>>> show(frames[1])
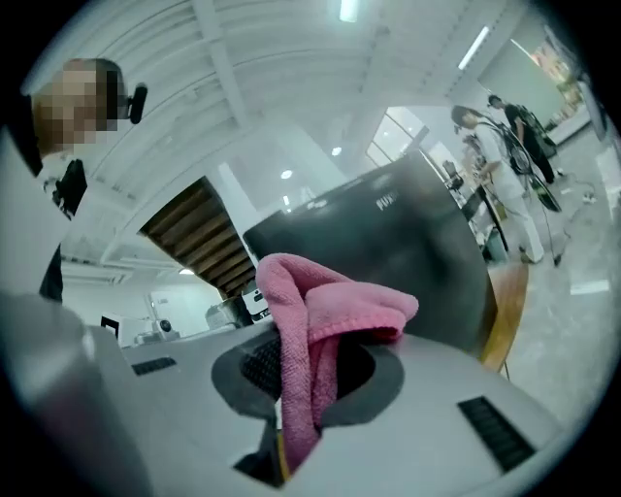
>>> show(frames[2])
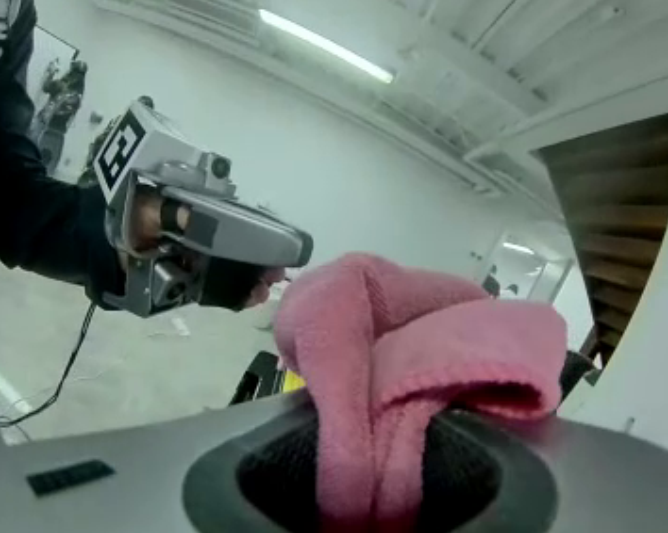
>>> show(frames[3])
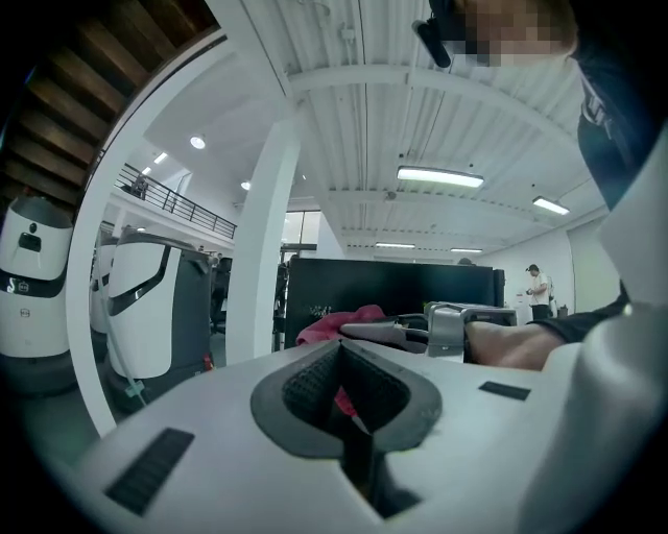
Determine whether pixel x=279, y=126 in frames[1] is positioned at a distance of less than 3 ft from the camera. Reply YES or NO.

NO

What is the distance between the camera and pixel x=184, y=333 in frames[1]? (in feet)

7.8

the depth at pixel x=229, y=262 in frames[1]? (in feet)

8.3

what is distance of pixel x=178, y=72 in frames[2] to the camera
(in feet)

9.8

